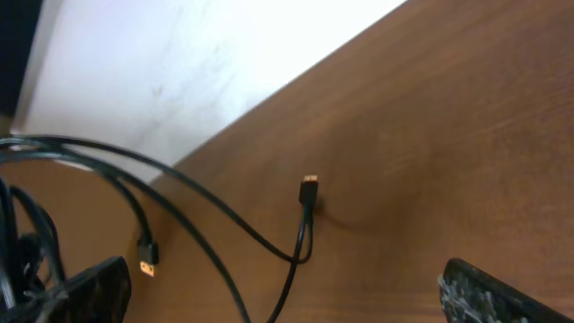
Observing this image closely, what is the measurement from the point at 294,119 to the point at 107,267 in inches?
19.16

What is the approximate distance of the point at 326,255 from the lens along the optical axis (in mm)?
402

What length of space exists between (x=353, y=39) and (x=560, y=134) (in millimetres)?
324

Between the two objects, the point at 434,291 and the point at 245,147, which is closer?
the point at 434,291

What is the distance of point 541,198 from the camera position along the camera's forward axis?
0.847 feet

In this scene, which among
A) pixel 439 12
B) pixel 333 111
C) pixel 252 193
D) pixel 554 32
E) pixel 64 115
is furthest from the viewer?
pixel 64 115

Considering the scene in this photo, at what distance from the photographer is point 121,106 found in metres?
0.694

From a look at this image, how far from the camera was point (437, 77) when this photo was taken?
0.371m

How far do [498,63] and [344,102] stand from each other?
0.660 ft

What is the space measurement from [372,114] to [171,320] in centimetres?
56.5

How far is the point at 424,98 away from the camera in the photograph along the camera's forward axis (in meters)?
0.373

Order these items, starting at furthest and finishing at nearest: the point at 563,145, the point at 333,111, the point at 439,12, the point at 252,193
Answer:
the point at 252,193 → the point at 333,111 → the point at 439,12 → the point at 563,145

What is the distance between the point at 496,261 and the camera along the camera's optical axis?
0.266 meters

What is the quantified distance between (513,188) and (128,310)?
0.904 metres

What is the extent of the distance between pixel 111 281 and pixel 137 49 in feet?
1.837

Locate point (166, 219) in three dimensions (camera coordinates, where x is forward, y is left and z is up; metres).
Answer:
(0.846, 0.324, -0.156)

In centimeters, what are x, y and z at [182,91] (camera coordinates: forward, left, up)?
(64.6, 21.2, 14.2)

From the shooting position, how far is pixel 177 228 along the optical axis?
2.523 ft

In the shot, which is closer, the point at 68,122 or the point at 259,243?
the point at 259,243

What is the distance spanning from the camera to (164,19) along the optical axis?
49.4 centimetres

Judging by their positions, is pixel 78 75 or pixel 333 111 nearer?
pixel 333 111

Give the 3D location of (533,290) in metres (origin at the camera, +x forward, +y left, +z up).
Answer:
(0.242, -0.189, -0.099)

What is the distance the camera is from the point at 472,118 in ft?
1.057
